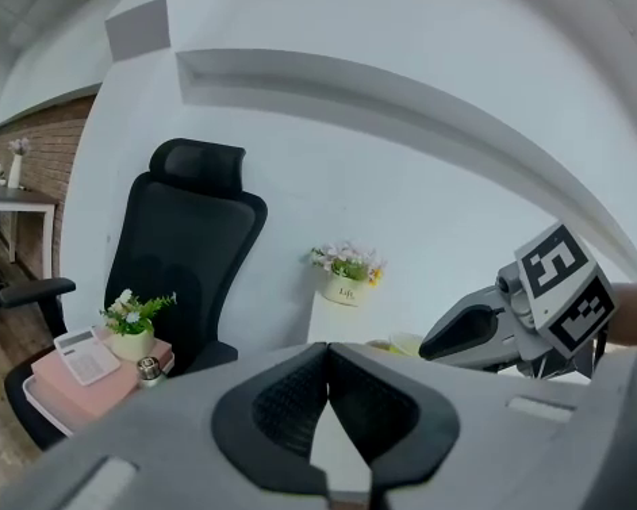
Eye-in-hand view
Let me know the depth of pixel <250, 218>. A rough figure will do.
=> Approximately 607 millimetres
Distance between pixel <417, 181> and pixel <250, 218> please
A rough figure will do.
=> Approximately 586 millimetres
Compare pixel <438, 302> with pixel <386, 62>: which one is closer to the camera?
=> Pixel <386, 62>
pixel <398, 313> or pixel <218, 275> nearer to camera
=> Pixel <218, 275>
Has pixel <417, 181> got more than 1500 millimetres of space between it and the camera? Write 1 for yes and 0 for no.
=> 0
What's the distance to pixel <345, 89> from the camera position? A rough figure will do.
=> Approximately 617 millimetres
